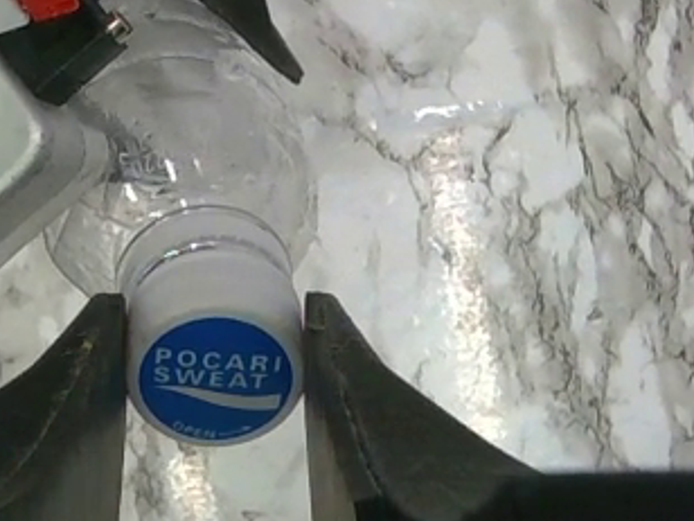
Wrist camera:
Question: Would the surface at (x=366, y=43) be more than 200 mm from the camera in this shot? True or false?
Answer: True.

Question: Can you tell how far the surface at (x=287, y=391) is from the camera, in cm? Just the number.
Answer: 13.8

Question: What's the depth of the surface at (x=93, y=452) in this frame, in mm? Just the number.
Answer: 109

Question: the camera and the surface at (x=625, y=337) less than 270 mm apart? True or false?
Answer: False.

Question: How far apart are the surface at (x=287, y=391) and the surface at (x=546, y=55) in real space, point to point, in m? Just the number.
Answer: 0.269

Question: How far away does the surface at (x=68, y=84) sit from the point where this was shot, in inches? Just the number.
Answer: 5.4

